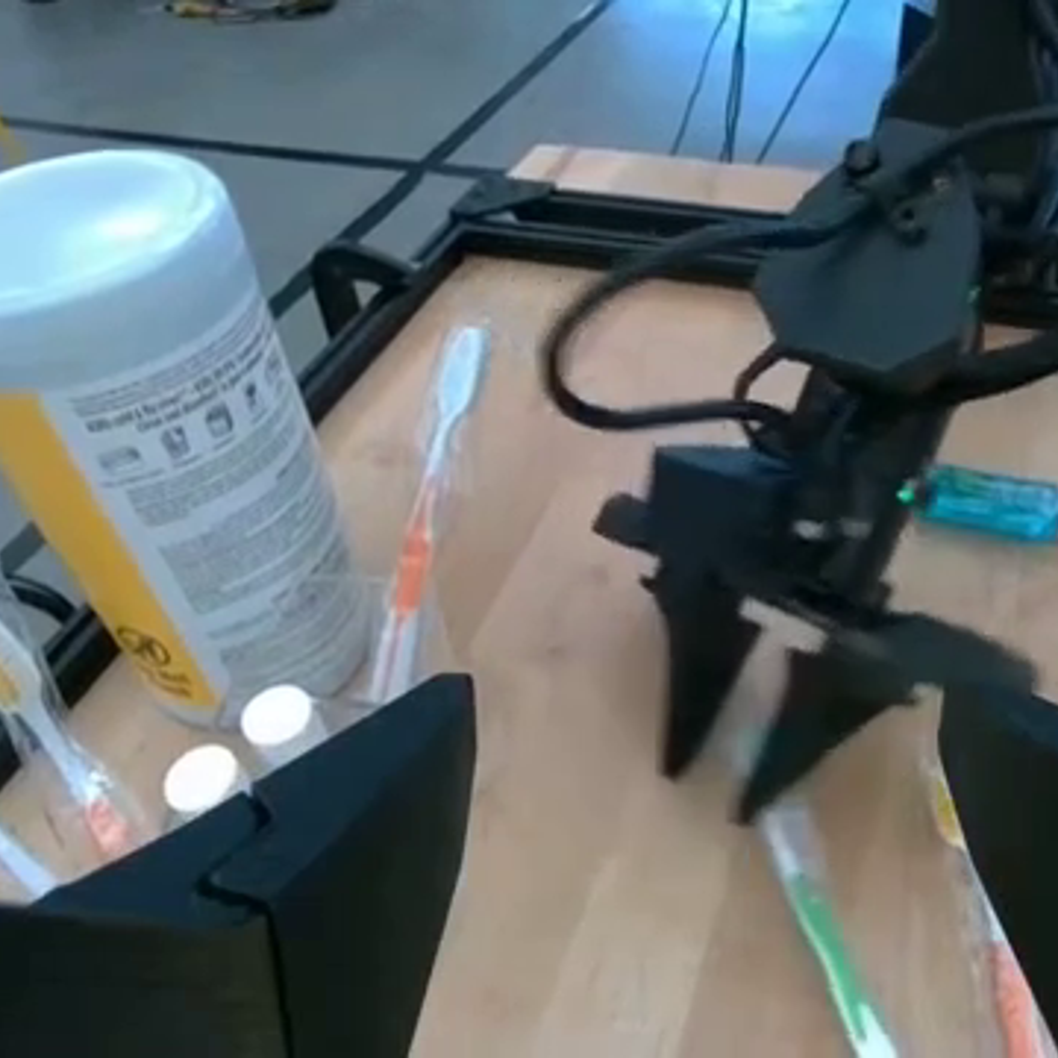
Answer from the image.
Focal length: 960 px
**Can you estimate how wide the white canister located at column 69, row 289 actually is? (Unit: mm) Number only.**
96

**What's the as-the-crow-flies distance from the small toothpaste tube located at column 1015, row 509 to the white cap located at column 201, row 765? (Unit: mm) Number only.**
364

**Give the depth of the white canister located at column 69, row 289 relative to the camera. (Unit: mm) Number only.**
270

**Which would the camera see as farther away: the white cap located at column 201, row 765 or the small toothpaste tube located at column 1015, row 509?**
small toothpaste tube

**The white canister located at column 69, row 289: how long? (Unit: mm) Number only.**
212

